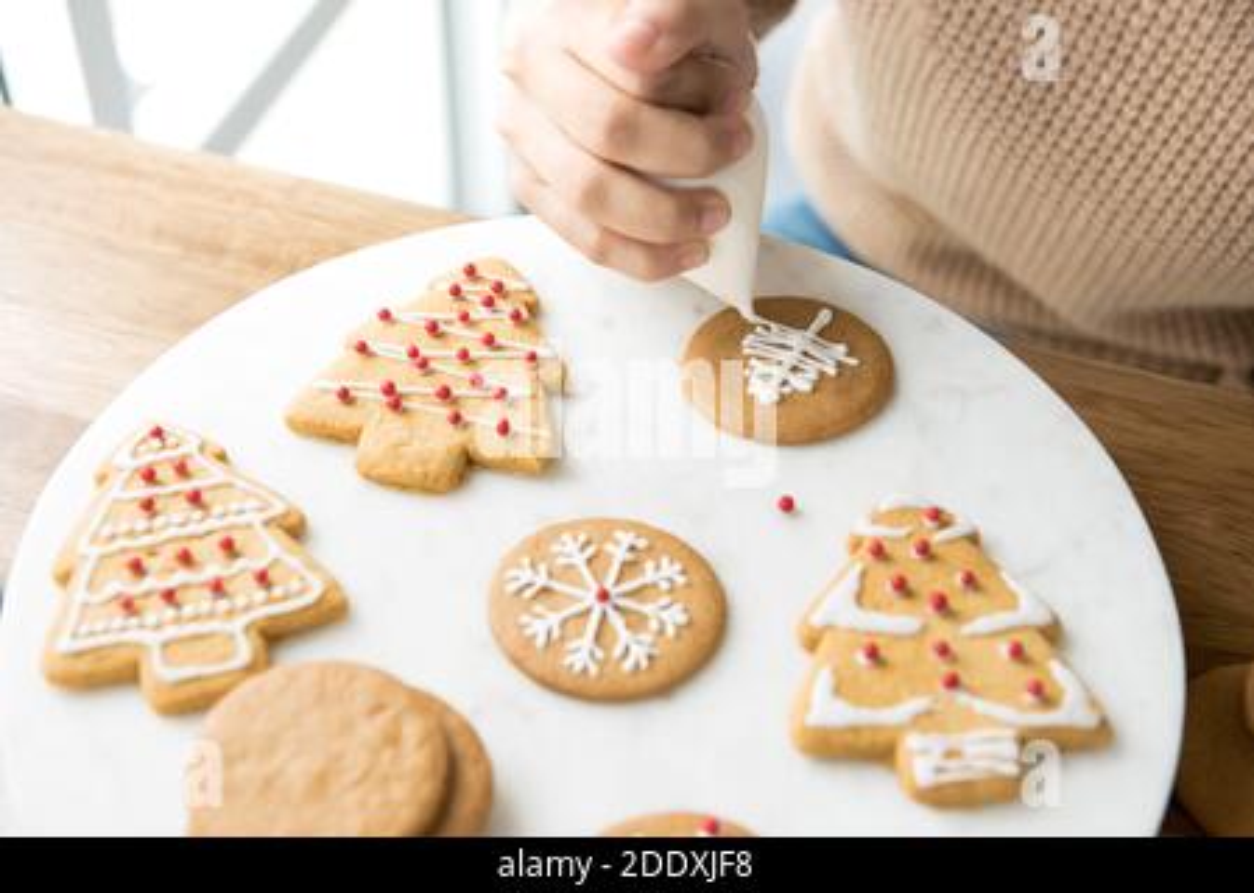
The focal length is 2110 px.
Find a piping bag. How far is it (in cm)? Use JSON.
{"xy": [741, 227], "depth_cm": 73.0}
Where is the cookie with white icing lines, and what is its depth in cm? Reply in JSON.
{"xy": [937, 662], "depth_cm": 65.8}
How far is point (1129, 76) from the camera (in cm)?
77.8
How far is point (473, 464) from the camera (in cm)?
71.6
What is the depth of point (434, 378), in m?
0.739
